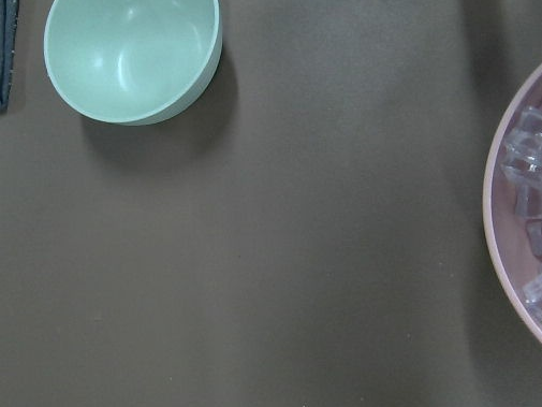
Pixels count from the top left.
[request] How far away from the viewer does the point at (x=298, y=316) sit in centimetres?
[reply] Approx. 35.0 cm
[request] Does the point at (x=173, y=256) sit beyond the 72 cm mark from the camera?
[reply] No
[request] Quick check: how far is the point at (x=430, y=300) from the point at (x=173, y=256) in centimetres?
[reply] Approx. 18.8 cm
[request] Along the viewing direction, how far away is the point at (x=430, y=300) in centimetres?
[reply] Approx. 33.2 cm
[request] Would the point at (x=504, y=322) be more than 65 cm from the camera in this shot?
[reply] No
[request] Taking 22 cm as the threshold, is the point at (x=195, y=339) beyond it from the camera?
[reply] Yes
